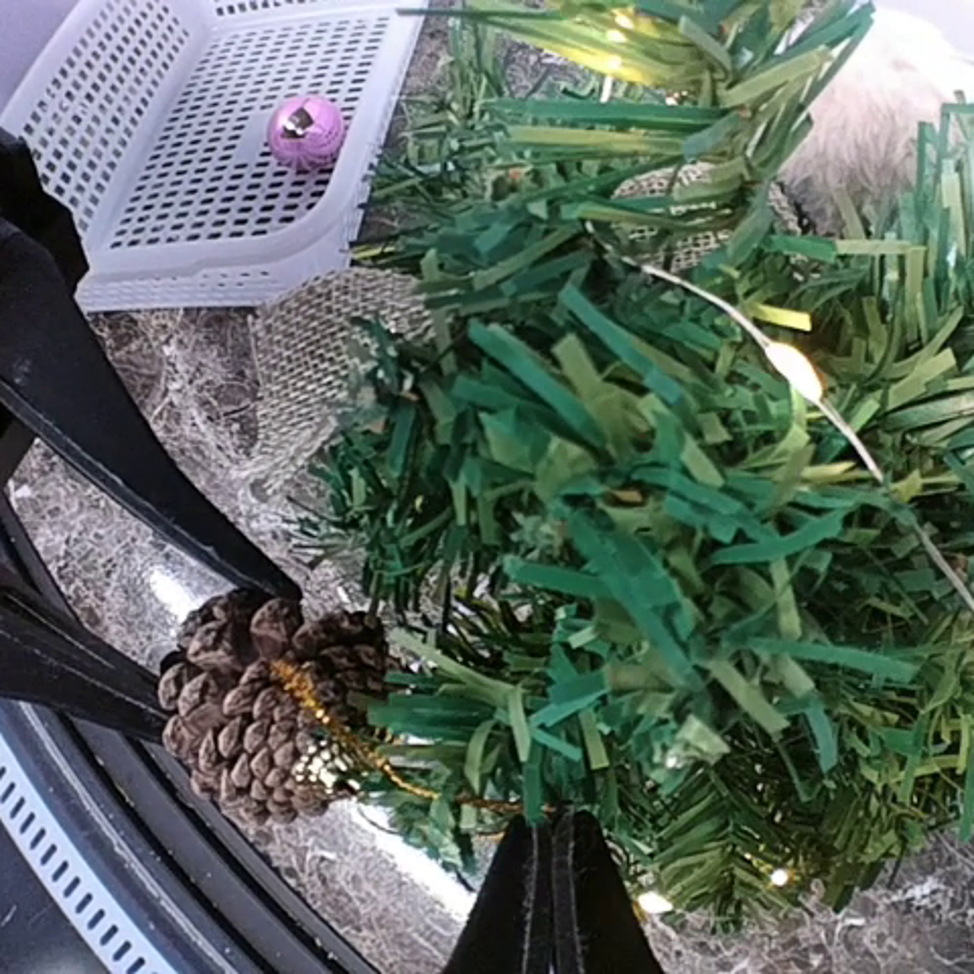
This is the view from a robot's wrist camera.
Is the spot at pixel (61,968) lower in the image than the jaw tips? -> yes
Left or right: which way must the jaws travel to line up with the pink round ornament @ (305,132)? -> left
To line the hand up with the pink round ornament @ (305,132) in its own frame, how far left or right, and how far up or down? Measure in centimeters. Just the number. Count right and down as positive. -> [-14.2, -12.2]
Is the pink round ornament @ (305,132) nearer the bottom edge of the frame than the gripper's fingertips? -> no
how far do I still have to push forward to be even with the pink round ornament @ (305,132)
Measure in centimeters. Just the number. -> 34.0
